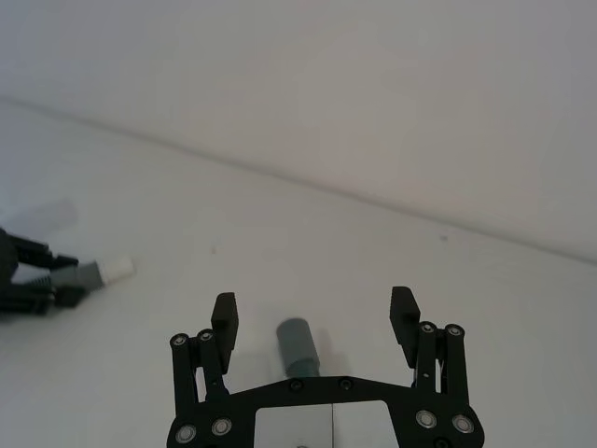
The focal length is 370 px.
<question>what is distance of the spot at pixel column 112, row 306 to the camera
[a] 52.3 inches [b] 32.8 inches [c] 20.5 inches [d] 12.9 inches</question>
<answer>[d] 12.9 inches</answer>
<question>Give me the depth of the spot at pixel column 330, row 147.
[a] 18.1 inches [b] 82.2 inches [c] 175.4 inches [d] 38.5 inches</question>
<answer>[a] 18.1 inches</answer>
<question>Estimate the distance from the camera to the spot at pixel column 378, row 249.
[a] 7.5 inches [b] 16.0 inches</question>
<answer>[b] 16.0 inches</answer>
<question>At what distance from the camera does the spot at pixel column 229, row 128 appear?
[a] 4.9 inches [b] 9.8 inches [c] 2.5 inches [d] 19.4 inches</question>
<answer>[d] 19.4 inches</answer>
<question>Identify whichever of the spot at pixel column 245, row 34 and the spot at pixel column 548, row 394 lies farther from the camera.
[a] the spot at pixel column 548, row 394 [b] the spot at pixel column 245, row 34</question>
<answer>[b] the spot at pixel column 245, row 34</answer>
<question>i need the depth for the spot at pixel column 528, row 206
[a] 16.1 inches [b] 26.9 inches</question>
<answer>[a] 16.1 inches</answer>
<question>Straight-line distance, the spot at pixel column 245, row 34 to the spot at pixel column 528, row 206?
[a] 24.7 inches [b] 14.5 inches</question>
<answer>[b] 14.5 inches</answer>
